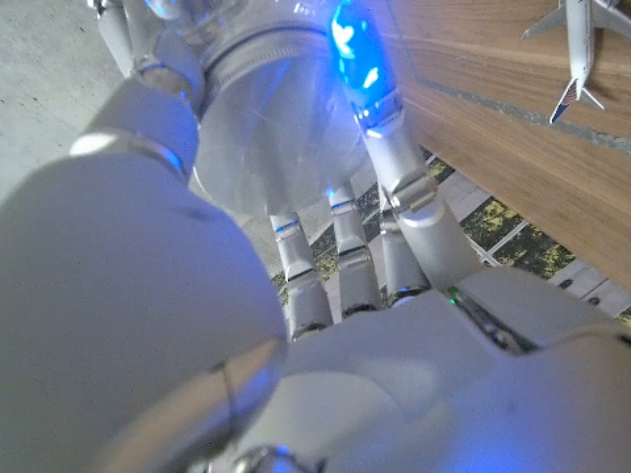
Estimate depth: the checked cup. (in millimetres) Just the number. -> Not visible.
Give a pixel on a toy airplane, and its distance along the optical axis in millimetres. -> (x=586, y=32), 229 mm
